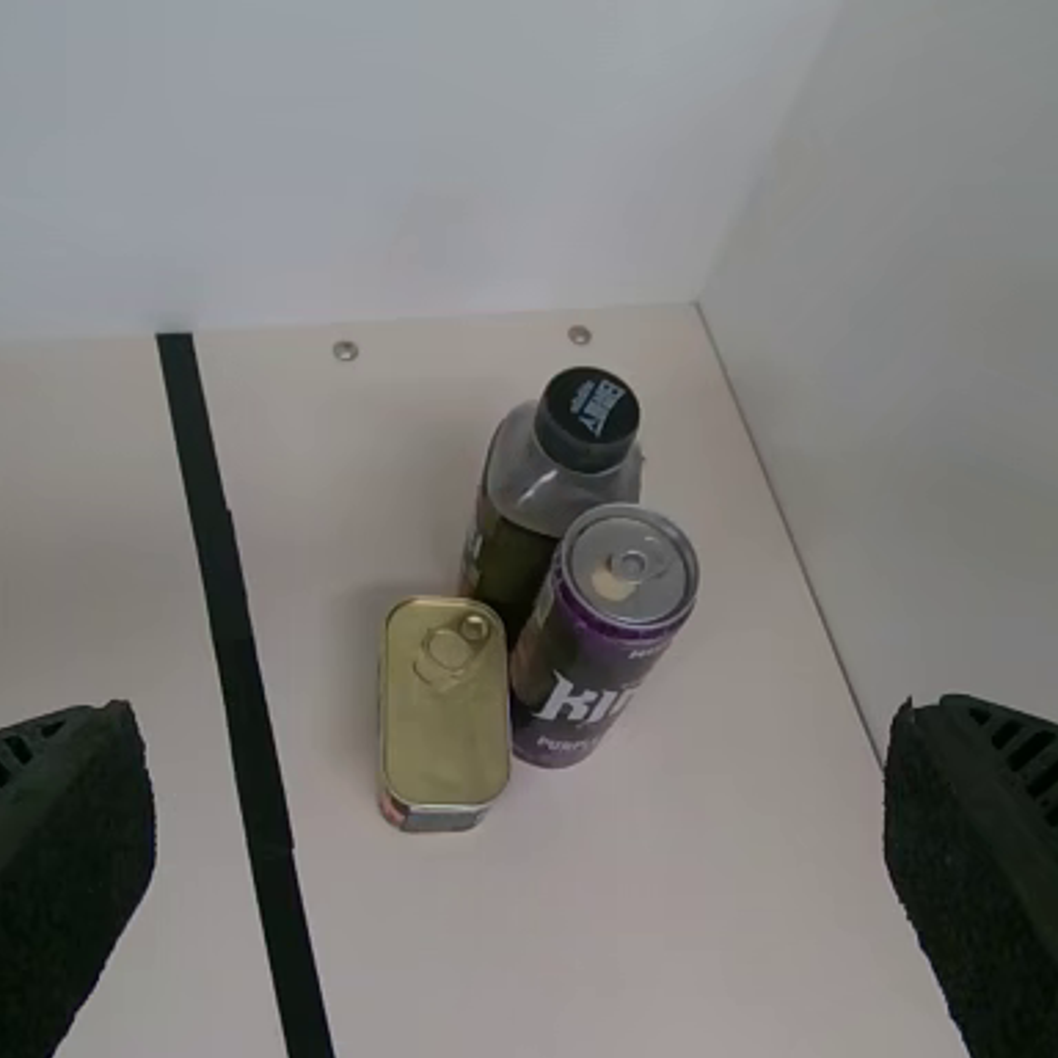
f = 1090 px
> A person stands across from the camera looking straight at it. To that person, is the black cap @ (585,420) on the left or right side of the dark strip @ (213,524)?
left
> Would the dark strip get closer to the centre if the camera's view shifted right?
no
